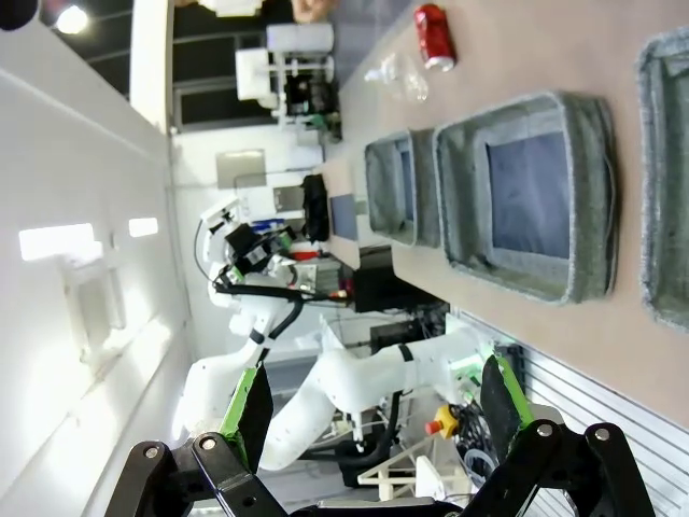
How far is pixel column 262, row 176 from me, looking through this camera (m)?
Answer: 5.94 m
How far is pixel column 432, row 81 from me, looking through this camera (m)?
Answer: 0.70 m
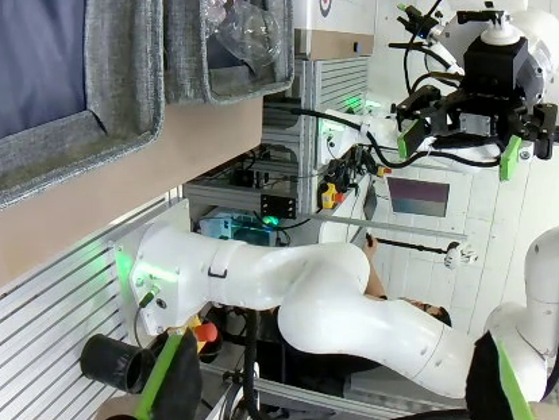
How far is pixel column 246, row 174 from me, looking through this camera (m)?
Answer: 2.49 m
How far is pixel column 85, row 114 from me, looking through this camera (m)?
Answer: 0.48 m
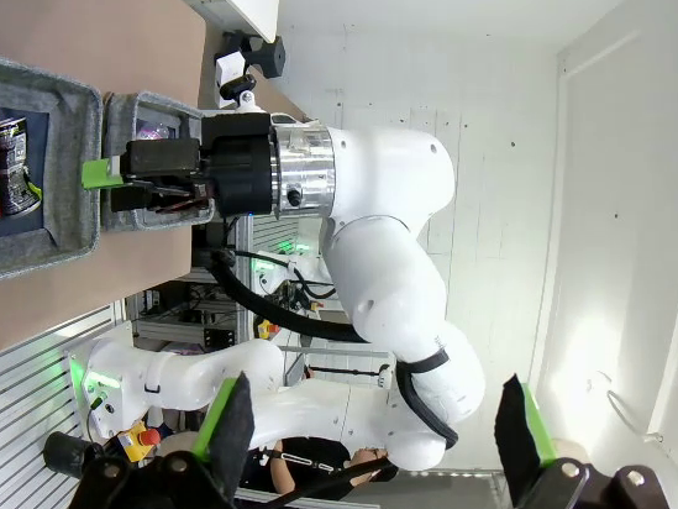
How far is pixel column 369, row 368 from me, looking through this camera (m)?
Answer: 3.22 m
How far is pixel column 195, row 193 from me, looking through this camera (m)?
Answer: 0.38 m
